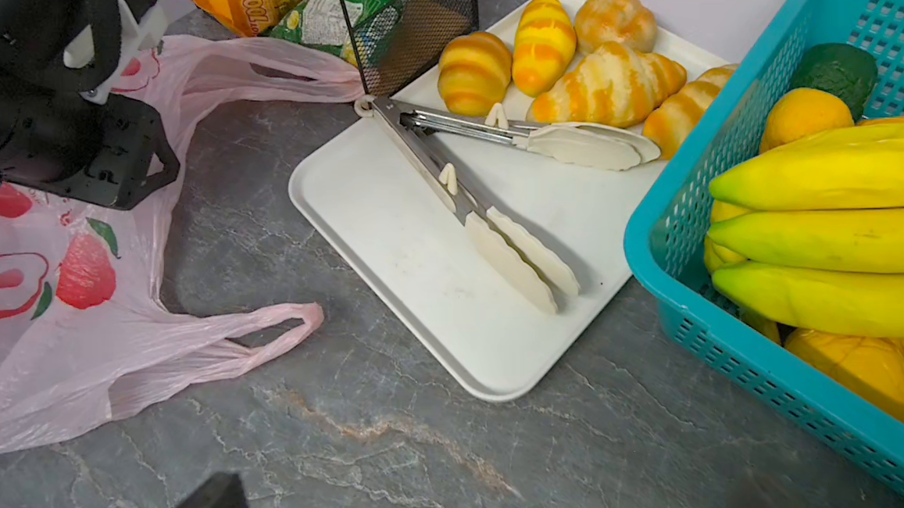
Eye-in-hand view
To get to the white tray seen at (416,272) in this view, which way must the bananas seen at (880,238) slide, left or right?
left
which direction in depth does the white tray seen at (416,272) travel to get to the bananas seen at (880,238): farther from the camera or closer to it?
closer
